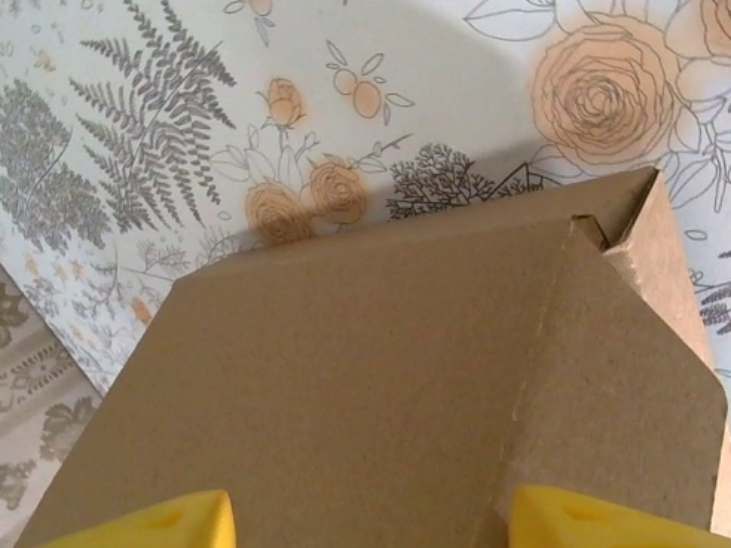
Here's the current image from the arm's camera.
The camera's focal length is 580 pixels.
In terms of depth, which comes first from the camera: pixel (620, 431) or pixel (198, 210)?
Answer:
I'd say pixel (620, 431).
Depth of pixel (494, 174) from the viewer? No need to be exact.
Answer:
About 7 inches from the camera.
Which one is more distant from the lens: pixel (709, 349) or pixel (153, 516)?
Answer:
Pixel (709, 349) sits farther back.
Depth check: is pixel (106, 483) in front of pixel (592, 48) from the camera's point of view?
Answer:
no
